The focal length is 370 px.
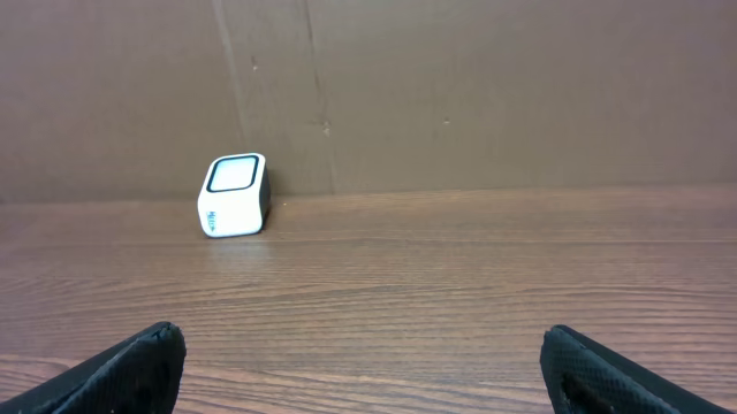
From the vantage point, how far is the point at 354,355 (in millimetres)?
324

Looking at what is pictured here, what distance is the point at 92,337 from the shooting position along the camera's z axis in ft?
1.24

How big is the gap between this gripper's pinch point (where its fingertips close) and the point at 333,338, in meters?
0.27

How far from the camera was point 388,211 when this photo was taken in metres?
0.57

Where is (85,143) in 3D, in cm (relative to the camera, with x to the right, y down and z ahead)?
(-52.8, -11.8, 69.9)

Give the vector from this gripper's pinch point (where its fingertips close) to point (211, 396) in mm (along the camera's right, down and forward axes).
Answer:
(-125, 120, 206)

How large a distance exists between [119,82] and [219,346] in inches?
20.83

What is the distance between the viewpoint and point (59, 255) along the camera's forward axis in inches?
21.47

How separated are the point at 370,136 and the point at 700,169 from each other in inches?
19.07

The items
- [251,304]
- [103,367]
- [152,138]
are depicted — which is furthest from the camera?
[152,138]

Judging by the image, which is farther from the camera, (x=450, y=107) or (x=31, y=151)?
(x=31, y=151)

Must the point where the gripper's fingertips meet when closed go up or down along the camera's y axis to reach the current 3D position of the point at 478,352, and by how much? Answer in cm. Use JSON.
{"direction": "down", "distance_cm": 8.9}

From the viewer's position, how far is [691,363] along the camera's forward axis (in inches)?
11.09

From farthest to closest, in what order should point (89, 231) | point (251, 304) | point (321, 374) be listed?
1. point (89, 231)
2. point (251, 304)
3. point (321, 374)

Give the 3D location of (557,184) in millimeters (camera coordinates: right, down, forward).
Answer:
(300, -33, 579)

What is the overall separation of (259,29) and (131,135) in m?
0.32

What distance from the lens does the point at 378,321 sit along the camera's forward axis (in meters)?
0.36

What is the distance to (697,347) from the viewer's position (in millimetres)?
294

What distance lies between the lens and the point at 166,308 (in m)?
0.41

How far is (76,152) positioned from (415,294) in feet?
2.35

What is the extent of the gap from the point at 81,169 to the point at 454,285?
0.75 meters

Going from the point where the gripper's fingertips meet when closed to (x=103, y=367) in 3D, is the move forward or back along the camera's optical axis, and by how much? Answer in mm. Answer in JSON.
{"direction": "back", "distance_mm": 27}

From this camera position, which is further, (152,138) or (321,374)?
(152,138)

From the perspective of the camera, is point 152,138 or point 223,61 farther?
point 152,138

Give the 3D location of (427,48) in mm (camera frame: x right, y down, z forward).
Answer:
(89, -223, 529)

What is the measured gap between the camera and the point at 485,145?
0.57 meters

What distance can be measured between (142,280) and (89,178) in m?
0.41
